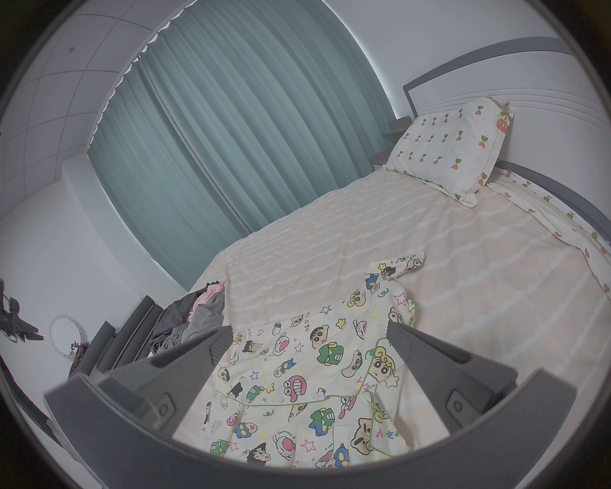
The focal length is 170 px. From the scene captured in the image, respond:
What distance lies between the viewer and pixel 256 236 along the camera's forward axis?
1214 millimetres

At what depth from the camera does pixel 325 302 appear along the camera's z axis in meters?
0.394

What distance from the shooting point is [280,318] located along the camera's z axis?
42.6 cm

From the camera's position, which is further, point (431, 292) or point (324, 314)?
point (324, 314)

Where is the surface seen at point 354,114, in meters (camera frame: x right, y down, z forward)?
(0.399, -1.056, 1.102)

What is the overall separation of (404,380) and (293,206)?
58.33 inches

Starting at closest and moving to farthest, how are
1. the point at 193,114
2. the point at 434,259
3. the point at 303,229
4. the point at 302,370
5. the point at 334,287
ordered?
the point at 302,370, the point at 434,259, the point at 334,287, the point at 303,229, the point at 193,114

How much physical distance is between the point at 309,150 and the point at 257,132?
45.6cm

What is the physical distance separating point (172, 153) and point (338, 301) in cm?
192.4

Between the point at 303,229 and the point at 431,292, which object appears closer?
the point at 431,292

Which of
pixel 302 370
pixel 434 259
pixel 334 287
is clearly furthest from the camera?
pixel 334 287

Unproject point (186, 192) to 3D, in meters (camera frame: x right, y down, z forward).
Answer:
(-1.246, -0.543, 1.456)

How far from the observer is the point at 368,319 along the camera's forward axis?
9.82 inches

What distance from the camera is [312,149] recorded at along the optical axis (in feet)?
4.127

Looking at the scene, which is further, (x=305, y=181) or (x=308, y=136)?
(x=305, y=181)

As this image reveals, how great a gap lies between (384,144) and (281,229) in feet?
3.802

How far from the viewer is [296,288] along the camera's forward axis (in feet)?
1.633

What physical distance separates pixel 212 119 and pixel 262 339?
1.648 meters

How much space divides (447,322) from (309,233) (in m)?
0.629

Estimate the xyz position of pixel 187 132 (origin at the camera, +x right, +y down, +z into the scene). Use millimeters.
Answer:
(-1078, -1016, 1126)

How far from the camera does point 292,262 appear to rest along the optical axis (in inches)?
25.36

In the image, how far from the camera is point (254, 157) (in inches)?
50.97

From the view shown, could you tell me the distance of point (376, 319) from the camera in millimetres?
238
